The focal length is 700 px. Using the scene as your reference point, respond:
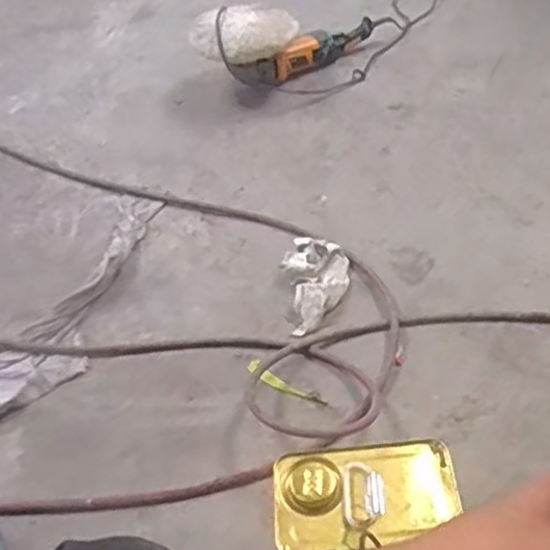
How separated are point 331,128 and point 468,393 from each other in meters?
0.78

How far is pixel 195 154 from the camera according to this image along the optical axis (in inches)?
61.82

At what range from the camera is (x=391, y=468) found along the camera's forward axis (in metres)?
0.65

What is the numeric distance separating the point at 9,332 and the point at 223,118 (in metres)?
0.72

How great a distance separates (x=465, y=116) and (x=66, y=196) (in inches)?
35.39

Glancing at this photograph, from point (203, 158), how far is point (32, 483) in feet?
2.65

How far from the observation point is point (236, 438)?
987 millimetres

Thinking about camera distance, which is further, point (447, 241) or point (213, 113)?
point (213, 113)

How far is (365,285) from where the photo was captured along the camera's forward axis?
1174 mm

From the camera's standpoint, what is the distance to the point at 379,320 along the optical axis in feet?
3.65

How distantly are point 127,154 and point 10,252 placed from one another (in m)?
0.38

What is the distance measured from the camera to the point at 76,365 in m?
1.13

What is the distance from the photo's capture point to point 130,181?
146.9cm

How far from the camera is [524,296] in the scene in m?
1.13

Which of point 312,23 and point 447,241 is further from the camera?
point 312,23

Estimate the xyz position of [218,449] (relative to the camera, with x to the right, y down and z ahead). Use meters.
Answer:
(-0.079, 0.247, 0.985)

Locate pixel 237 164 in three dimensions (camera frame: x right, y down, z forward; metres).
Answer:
(-0.080, -0.237, 1.506)

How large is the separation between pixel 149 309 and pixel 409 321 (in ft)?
1.44

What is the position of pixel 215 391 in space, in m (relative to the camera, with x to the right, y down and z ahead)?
(-0.089, 0.175, 1.048)

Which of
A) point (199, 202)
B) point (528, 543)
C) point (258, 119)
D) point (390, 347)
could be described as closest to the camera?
point (528, 543)

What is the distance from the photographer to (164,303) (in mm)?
1213

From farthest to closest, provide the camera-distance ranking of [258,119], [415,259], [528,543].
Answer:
[258,119], [415,259], [528,543]

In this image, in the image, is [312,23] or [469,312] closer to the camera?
[469,312]
